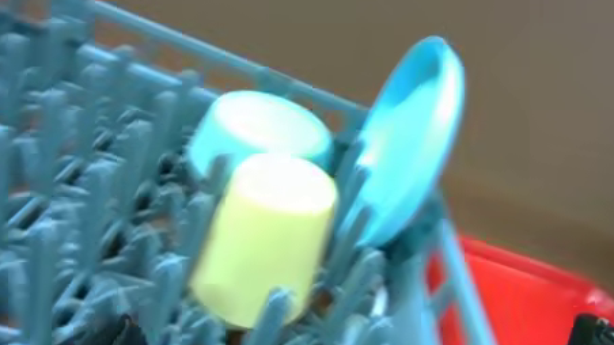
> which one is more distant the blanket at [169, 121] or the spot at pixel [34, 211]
I can't find the blanket in this picture.
> What depth would a depth sensor at the camera report for the spot at pixel [277, 38] (cm)?
57.8 cm
> Give the pixel coordinates of any cup.
[264, 238]
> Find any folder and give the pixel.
I'd need a view that shows the folder, and this one doesn't.
